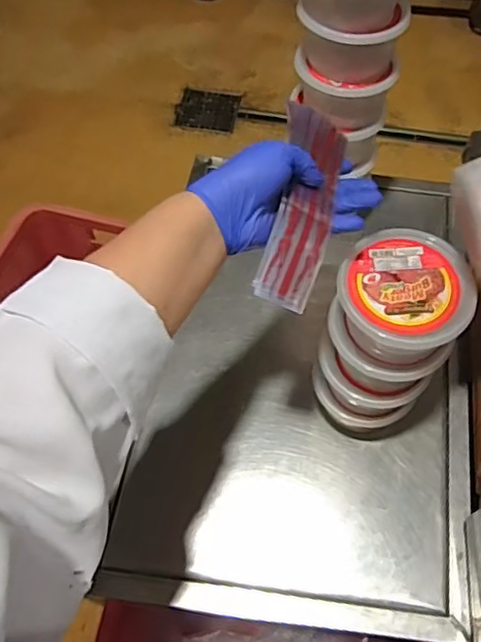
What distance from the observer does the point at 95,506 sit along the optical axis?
36.7cm

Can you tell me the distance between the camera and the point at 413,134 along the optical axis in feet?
6.704

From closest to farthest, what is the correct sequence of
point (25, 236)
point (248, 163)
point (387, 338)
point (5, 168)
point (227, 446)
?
point (248, 163) < point (387, 338) < point (227, 446) < point (25, 236) < point (5, 168)

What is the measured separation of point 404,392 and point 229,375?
0.736 feet

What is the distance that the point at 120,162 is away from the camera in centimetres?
210.2

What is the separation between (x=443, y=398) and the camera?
729 mm

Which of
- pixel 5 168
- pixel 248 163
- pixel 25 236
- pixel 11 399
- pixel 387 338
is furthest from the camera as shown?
pixel 5 168

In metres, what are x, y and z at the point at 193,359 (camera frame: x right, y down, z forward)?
(-0.053, 0.043, 0.737)

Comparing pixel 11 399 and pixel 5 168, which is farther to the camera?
pixel 5 168

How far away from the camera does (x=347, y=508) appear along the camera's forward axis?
0.677m

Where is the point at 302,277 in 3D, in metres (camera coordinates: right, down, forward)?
(0.049, -0.034, 0.469)

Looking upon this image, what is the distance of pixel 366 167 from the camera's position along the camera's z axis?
29.50 inches

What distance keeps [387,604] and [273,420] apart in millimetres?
226

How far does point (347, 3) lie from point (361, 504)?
52.2 cm

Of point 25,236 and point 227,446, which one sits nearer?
point 227,446

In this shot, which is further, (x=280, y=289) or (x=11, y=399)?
(x=280, y=289)

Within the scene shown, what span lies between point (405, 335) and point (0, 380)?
30.5 cm

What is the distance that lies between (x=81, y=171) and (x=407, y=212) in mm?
1500

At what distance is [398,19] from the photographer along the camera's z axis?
1.986 ft

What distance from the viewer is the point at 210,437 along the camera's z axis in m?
0.719

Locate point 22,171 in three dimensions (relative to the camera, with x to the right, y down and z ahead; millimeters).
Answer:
(-706, -496, 2065)

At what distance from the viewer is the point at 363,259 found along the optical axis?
1.744ft

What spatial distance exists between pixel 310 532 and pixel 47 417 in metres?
0.410
